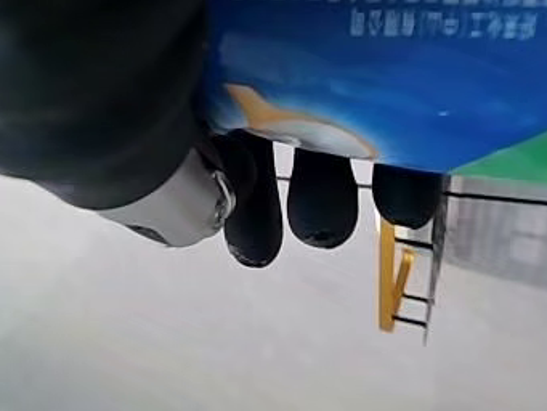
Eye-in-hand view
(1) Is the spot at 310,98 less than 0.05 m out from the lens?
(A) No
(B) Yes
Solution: (A)
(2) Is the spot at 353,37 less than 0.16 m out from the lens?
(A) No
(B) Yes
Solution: (B)
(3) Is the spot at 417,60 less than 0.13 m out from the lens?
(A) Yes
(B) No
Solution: (A)
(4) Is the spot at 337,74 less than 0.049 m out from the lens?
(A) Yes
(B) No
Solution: (B)
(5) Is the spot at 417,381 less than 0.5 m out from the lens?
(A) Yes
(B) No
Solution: (B)
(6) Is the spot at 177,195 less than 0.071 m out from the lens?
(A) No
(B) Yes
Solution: (A)
